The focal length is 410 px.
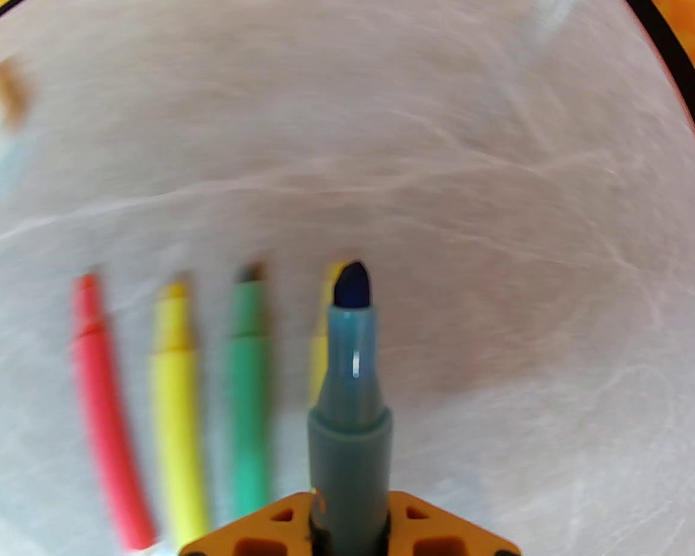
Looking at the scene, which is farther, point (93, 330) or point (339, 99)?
point (339, 99)

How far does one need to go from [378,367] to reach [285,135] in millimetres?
100

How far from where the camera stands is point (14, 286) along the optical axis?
0.146 meters

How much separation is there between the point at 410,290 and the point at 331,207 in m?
0.044

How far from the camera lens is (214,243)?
152 mm

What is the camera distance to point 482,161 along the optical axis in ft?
0.532

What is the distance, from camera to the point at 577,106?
0.170m

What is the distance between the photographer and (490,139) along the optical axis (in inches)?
6.45

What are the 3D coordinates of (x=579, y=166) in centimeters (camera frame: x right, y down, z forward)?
(11.1, -5.4, 16.5)

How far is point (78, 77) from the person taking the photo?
162 millimetres

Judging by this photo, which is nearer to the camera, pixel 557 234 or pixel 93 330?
pixel 93 330

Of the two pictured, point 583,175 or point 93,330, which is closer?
point 93,330

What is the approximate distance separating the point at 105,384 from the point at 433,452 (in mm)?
132

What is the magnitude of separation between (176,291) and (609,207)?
197 mm

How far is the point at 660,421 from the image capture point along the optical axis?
150mm

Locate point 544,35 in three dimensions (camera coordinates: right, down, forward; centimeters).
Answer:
(11.2, -13.9, 17.7)

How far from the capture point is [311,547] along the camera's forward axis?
2.46 inches

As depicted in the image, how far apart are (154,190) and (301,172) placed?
6.3 centimetres

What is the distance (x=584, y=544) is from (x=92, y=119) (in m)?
0.327

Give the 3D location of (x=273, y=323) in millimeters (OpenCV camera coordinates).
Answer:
(-27, 17, 149)

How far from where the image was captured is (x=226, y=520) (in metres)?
0.137
